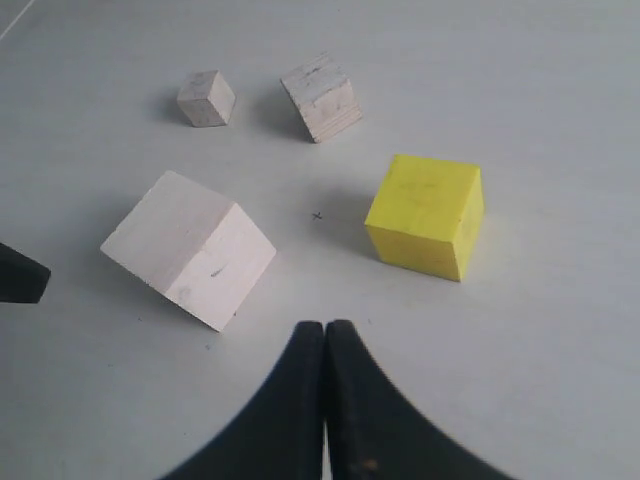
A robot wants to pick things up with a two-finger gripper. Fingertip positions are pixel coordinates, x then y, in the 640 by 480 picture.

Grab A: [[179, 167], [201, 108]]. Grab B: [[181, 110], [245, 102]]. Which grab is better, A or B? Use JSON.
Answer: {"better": "B", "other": "finger_hits_object"}

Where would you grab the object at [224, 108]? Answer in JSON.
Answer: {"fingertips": [[207, 132], [232, 80]]}

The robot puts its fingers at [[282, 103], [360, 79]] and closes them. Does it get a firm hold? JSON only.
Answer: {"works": true}

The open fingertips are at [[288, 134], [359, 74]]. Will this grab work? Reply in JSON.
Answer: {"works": true}

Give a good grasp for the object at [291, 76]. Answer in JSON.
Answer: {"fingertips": [[290, 121], [357, 82]]}

